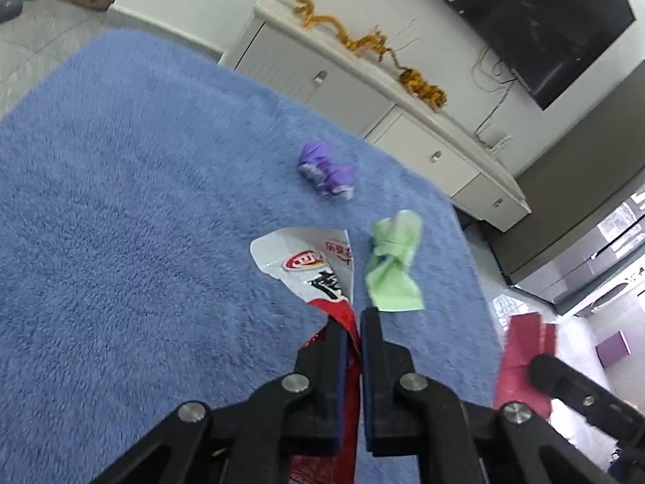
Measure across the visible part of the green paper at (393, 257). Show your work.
Physical span ≈ 8.5 cm
Edges: (392, 218), (395, 311)
Apparent span = √((395 - 392)² + (311 - 218)²) = 93 px
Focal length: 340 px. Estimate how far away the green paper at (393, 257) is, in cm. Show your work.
Depth = focal length × physical span / apparent span = 340 × 8.5 / 93 = 31.1 cm
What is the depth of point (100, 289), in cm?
15.6
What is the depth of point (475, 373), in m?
0.33
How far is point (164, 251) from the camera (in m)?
0.20
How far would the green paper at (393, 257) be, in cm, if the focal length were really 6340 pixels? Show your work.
Depth = focal length × physical span / apparent span = 6340 × 8.5 / 93 = 579.5 cm
